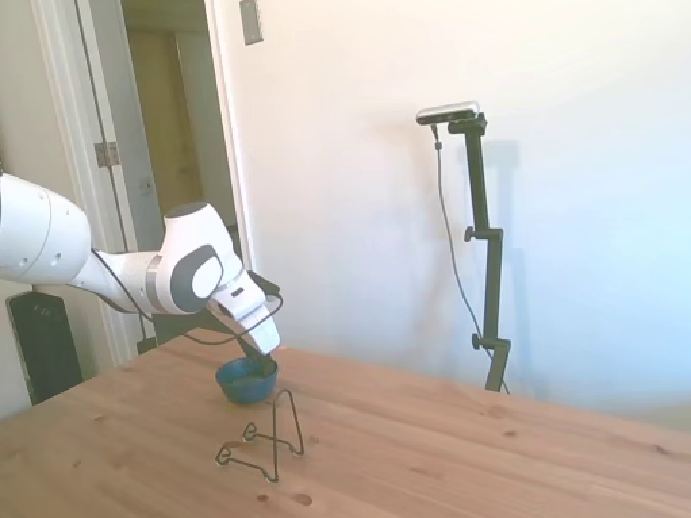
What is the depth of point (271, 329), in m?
0.849
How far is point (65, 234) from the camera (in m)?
0.576
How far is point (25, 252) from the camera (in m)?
0.540
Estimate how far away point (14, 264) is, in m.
0.542
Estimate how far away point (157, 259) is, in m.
0.773
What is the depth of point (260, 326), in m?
0.839
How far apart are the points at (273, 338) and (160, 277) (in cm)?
21.6
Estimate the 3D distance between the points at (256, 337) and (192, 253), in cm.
17.2
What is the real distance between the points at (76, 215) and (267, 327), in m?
0.360
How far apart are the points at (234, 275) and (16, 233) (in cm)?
37.9
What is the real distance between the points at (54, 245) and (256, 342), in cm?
37.1
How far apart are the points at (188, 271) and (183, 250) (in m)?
0.037
